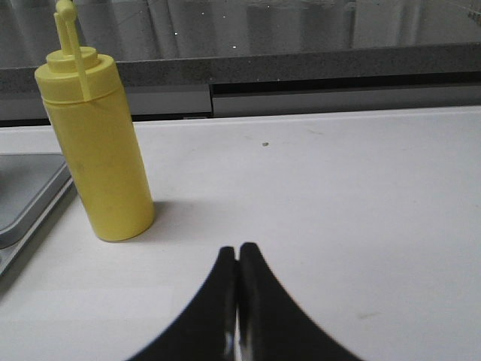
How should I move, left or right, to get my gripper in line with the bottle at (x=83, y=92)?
left
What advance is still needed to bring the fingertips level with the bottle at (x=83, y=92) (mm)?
177 mm
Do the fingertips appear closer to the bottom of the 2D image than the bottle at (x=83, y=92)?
yes
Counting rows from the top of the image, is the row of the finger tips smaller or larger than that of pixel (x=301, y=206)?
larger
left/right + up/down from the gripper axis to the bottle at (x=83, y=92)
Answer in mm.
left 118 mm; up 30 mm
